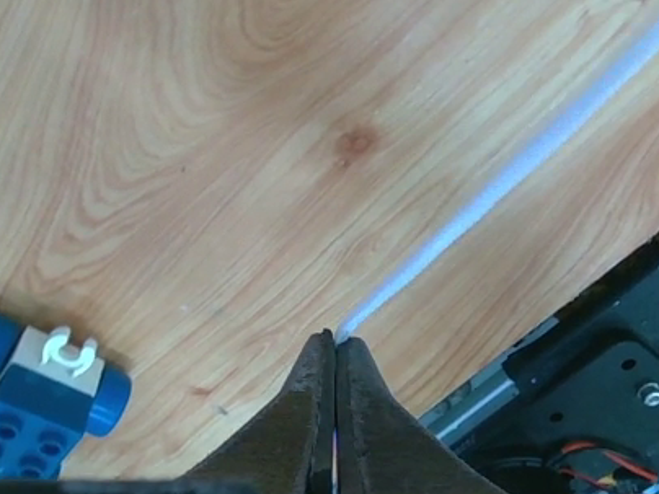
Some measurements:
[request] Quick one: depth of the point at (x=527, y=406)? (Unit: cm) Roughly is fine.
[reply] About 32 centimetres from the camera.
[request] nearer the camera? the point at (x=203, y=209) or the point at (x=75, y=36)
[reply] That's the point at (x=75, y=36).
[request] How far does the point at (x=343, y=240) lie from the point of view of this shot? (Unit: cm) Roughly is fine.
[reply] Approximately 26 centimetres.
